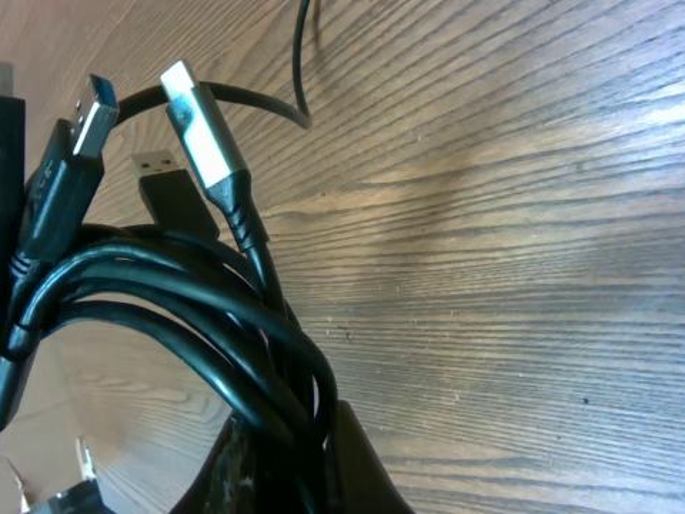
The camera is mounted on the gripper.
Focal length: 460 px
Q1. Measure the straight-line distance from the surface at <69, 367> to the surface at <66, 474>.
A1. 20.5 centimetres.

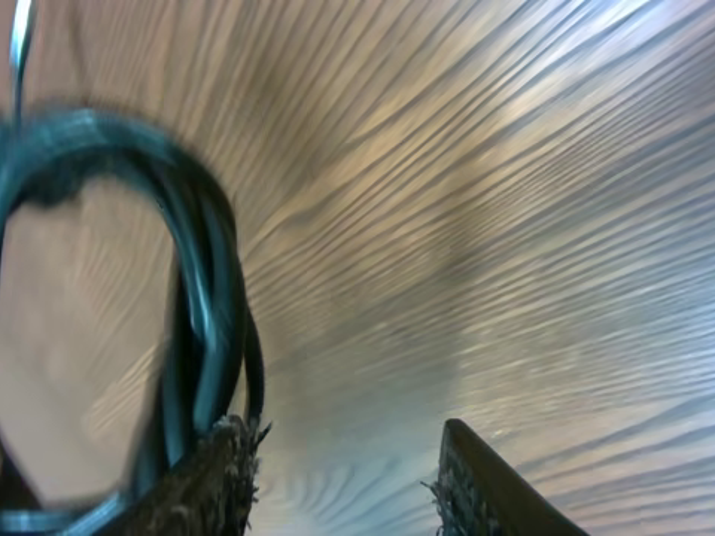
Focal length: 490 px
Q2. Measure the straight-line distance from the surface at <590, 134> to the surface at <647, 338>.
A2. 8.1 centimetres.

